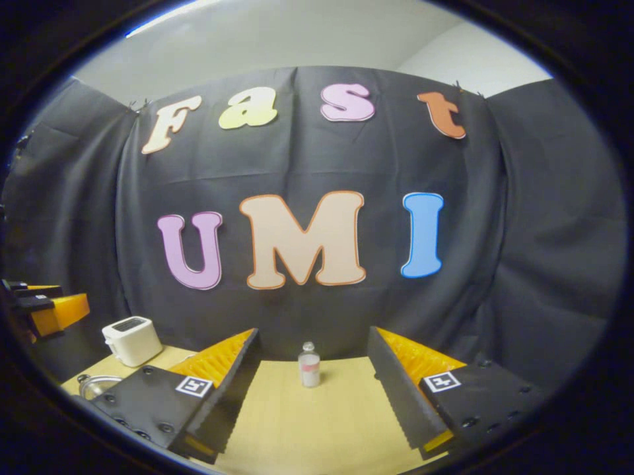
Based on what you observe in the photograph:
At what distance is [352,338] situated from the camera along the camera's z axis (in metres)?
0.66

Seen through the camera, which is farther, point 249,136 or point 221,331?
point 221,331

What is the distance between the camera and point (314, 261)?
62.9cm

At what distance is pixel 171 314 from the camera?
65.3cm

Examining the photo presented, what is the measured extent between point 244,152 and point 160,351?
0.89 metres

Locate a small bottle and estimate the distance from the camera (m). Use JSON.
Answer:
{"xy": [308, 364], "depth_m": 0.482}

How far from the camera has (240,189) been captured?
1.958ft

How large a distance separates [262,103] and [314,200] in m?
0.43

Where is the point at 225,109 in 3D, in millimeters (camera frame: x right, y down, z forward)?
(-311, -505, 559)

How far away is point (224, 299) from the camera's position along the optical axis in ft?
2.11

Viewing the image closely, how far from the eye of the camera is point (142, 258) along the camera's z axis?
62.5 cm

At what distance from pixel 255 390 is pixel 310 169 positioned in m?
0.77

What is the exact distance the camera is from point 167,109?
527mm

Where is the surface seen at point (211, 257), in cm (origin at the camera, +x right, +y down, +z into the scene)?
(-34.1, 7.2, 62.2)

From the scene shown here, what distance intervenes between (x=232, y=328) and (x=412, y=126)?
102.2 cm

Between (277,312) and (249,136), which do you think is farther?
(277,312)

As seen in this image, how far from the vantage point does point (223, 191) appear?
0.59m
